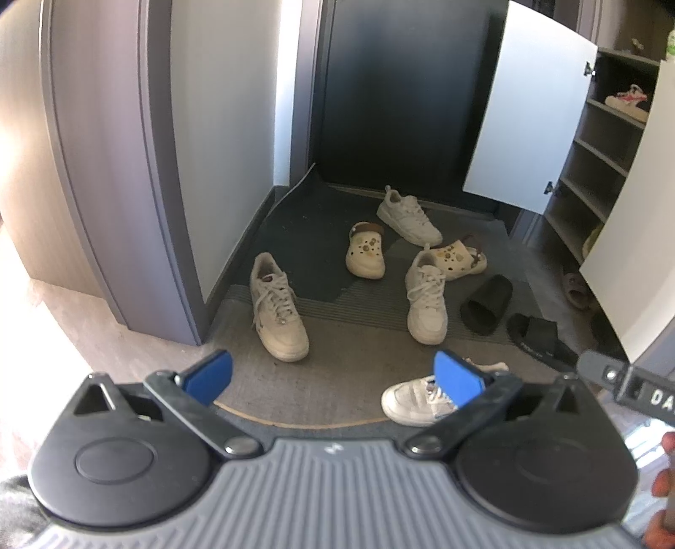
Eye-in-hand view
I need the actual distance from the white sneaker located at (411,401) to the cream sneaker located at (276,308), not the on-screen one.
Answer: 35.3 cm
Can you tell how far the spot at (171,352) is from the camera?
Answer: 65.9 cm
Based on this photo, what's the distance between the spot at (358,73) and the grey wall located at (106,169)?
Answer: 100.3 cm
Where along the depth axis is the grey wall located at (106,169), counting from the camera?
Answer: 38.8 cm
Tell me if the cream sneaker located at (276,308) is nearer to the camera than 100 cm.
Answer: yes
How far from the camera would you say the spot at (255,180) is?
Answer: 92.5 cm
